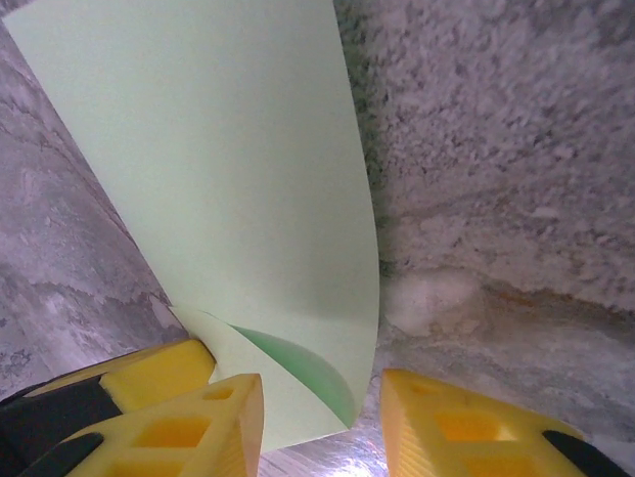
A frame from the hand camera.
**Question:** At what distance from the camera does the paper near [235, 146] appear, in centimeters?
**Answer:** About 9.2 cm.

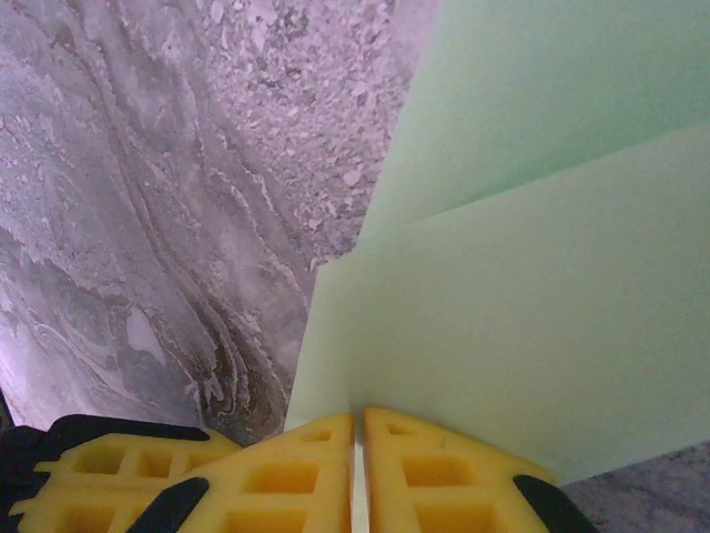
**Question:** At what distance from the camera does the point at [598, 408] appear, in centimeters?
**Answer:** About 6.3 cm.

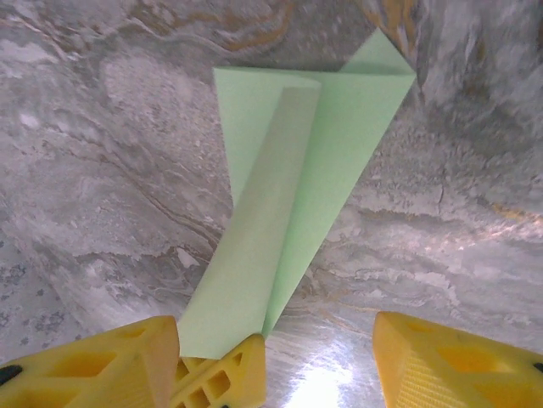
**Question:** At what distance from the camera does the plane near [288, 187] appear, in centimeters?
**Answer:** About 13.0 cm.

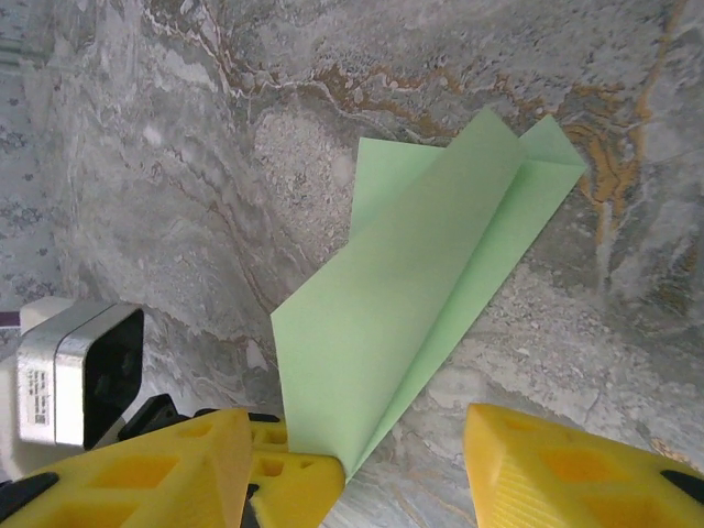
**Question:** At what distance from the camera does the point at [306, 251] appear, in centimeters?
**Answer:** About 19.6 cm.

